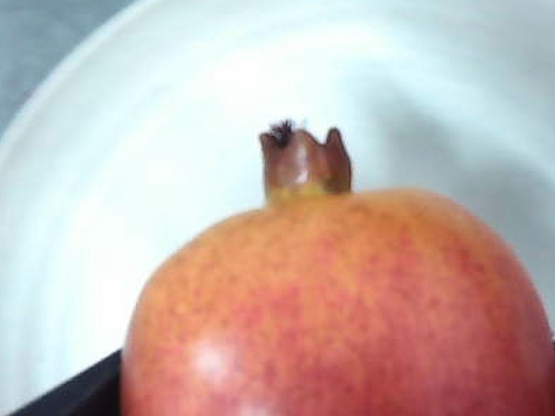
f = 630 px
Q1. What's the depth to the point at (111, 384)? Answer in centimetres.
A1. 11.1 centimetres.

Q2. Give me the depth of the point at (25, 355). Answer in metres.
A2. 0.171 metres.

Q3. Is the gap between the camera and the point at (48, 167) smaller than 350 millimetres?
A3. Yep.

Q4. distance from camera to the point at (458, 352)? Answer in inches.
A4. 3.4 inches.

